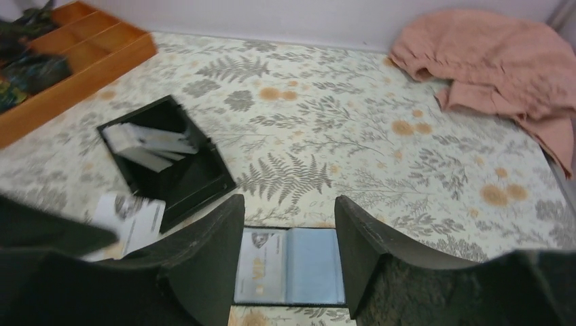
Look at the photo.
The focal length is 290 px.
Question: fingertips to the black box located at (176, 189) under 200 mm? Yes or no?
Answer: no

